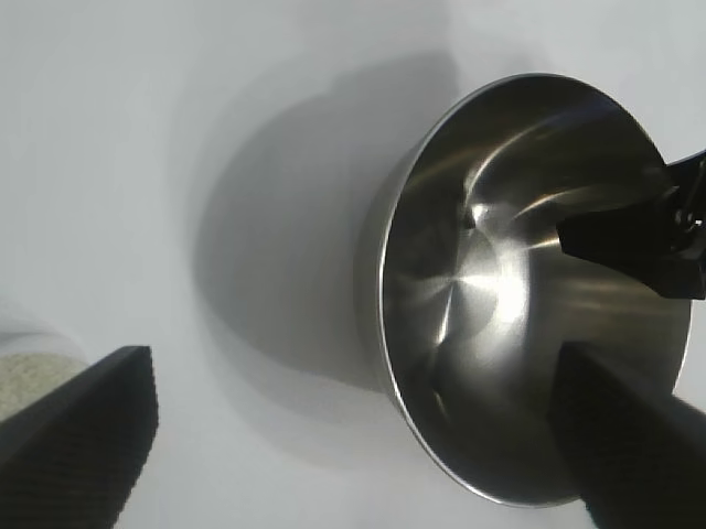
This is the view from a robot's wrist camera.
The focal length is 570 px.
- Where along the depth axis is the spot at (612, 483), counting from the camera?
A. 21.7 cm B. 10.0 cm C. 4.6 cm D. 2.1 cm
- B.
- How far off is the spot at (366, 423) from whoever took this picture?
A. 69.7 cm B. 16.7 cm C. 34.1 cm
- C.
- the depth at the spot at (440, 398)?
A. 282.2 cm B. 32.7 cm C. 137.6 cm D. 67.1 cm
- B.
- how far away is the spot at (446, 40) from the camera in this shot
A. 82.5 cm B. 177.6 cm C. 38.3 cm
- C.
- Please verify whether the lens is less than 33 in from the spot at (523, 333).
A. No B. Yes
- B.
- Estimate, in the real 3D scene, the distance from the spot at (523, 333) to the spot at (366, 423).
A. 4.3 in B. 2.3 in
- A.
